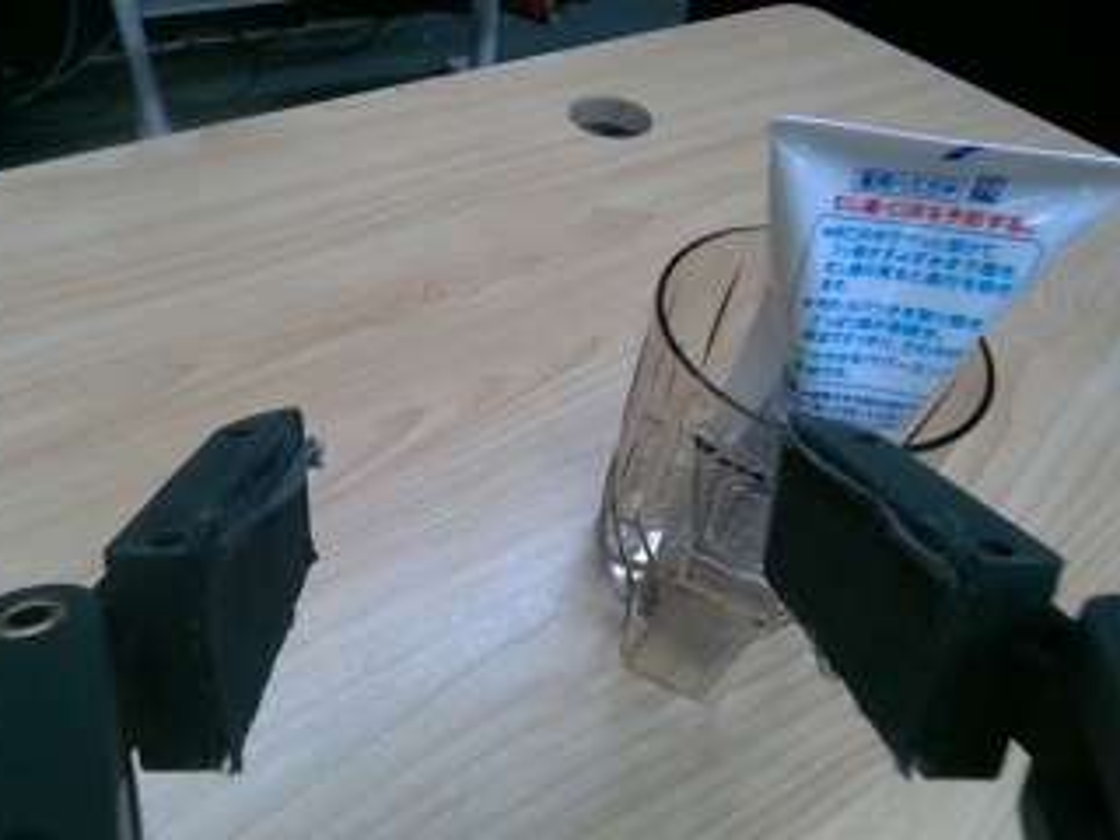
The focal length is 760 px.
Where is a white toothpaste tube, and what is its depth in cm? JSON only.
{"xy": [922, 222], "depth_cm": 13.5}
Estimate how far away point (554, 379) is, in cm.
30.1
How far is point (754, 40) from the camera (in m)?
0.526
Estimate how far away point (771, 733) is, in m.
0.215
